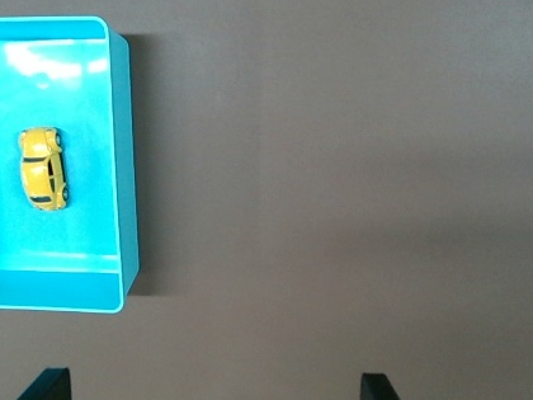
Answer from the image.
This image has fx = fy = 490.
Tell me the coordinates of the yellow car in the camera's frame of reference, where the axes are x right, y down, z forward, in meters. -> (-0.251, -0.068, 0.600)
